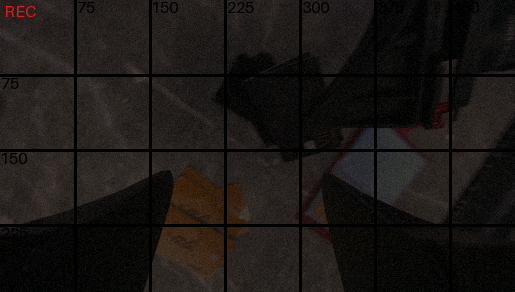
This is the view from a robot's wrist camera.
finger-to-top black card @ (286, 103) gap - 8.5 centimetres
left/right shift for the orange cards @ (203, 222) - Left by 5.0 centimetres
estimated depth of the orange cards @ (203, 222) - 27.4 centimetres
